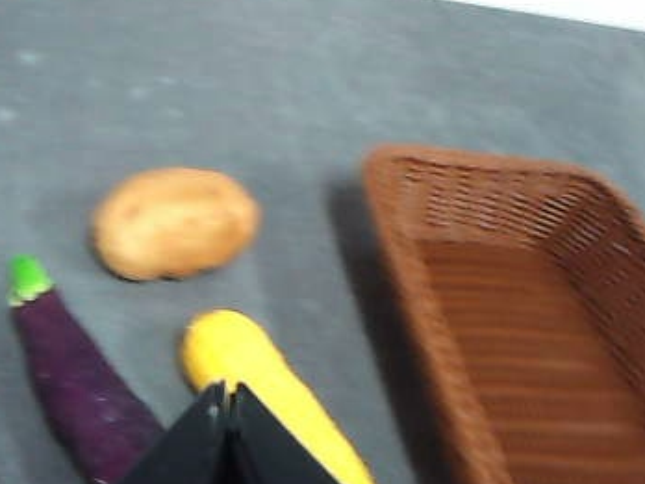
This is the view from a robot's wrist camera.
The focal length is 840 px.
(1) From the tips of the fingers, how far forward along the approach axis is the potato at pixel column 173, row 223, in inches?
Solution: The forward distance from the fingertips along the tool axis to the potato at pixel column 173, row 223 is 12.2 inches.
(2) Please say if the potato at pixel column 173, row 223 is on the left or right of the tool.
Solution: With respect to the fingers, the potato at pixel column 173, row 223 is located on the left.
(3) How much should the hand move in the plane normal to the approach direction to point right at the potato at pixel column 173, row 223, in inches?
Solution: To line the gripper up with the potato at pixel column 173, row 223 in its own frame, it should move 1.1 inches left and 3.0 inches down.
